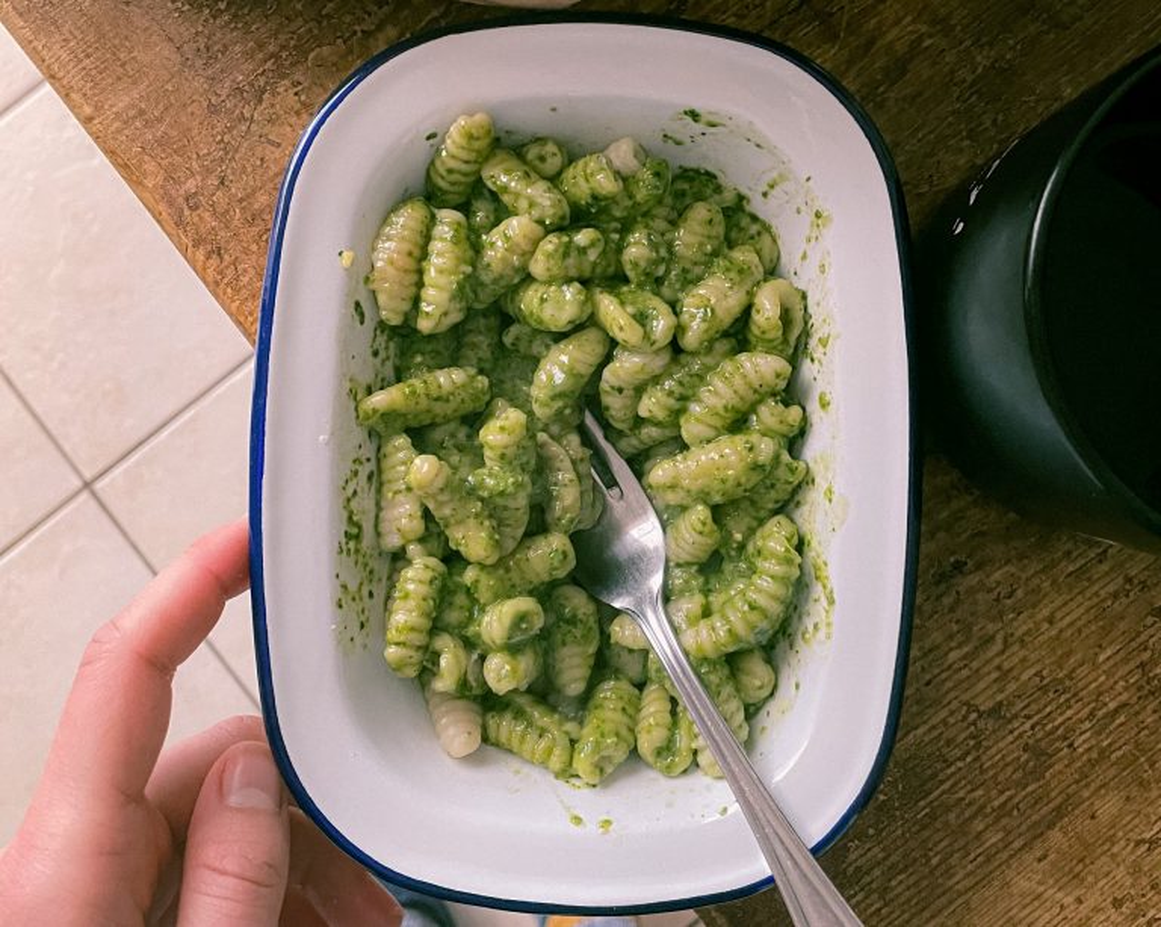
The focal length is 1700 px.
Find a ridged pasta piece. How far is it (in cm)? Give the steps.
Position in the image: (753, 595)
Edge pixels: (711, 657), (797, 530)
Span in the image = sqrt((797 - 711)**2 + (657 - 530)**2) = 153 px
Real span ~ 3.5 cm
Depth = focal length * real span / span in the image = 1700 * 3.5 / 153 = 38.9 cm
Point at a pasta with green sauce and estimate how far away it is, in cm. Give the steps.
Position in the image: (519, 463)
Edge pixels: (560, 141), (591, 781)
Span in the image = sqrt((591 - 560)**2 + (781 - 141)**2) = 641 px
Real span ~ 14.9 cm
Depth = focal length * real span / span in the image = 1700 * 14.9 / 641 = 39.5 cm
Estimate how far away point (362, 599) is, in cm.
38.8
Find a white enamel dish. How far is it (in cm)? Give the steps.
Position in the image: (330, 498)
Edge pixels: (529, 909), (638, 20)
Span in the image = sqrt((638 - 529)**2 + (909 - 20)**2) = 896 px
Real span ~ 20.0 cm
Depth = focal length * real span / span in the image = 1700 * 20.0 / 896 = 37.9 cm
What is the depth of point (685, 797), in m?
0.397
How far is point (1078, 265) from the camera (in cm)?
37.9
